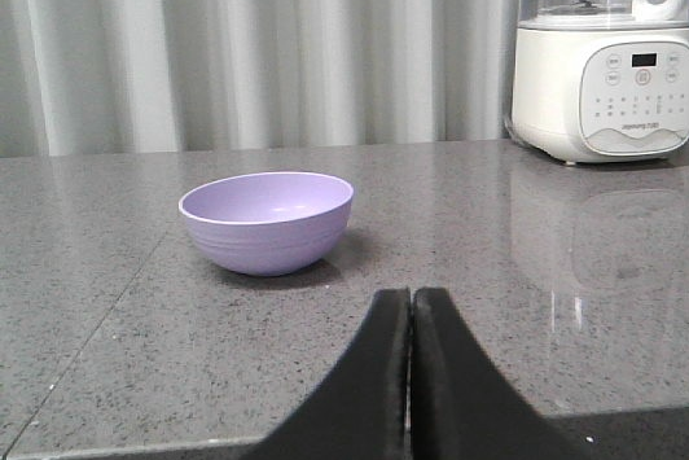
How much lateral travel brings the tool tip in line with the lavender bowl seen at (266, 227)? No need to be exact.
4 in to the left
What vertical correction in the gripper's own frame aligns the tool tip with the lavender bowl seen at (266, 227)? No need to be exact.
5 in down
